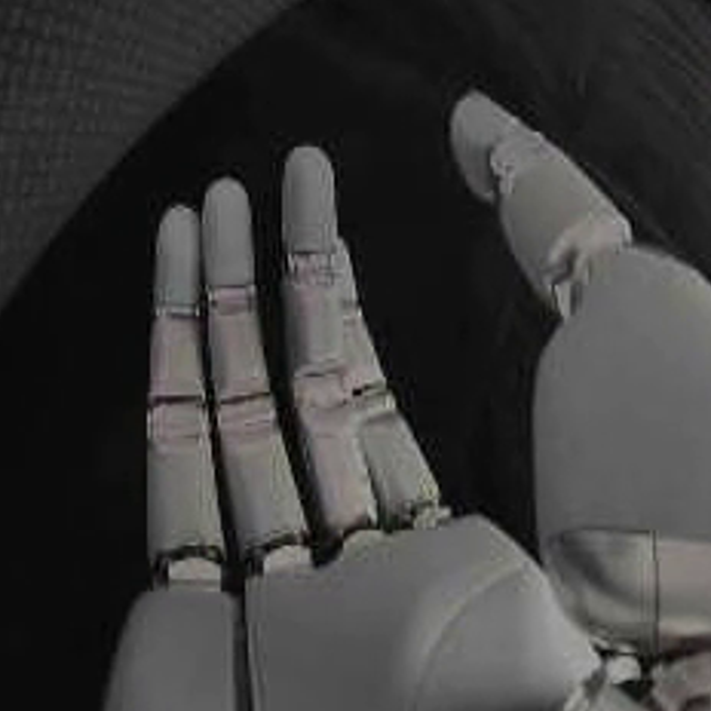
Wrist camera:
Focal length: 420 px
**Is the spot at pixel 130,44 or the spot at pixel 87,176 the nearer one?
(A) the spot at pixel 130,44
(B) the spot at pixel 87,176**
(A) the spot at pixel 130,44

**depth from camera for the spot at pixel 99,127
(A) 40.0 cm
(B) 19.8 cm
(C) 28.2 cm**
(B) 19.8 cm

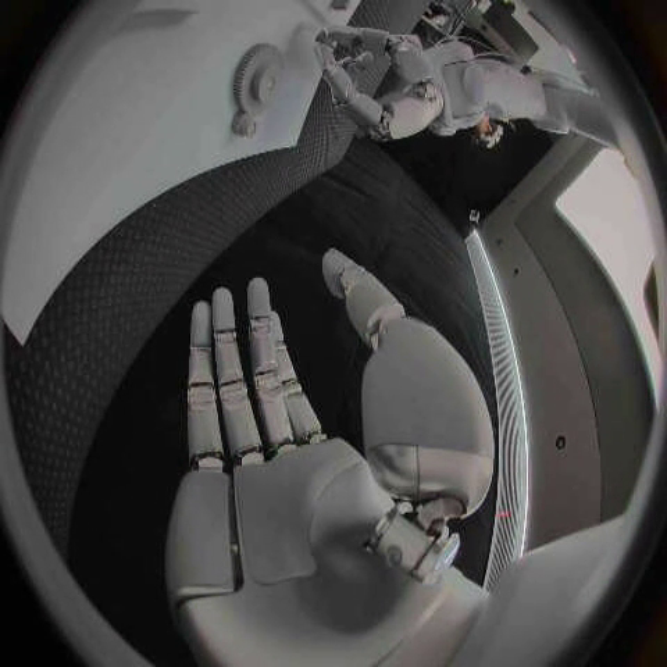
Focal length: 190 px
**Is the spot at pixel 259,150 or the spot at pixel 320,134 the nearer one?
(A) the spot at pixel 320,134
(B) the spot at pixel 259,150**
(B) the spot at pixel 259,150

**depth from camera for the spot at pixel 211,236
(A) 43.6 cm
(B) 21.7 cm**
(B) 21.7 cm

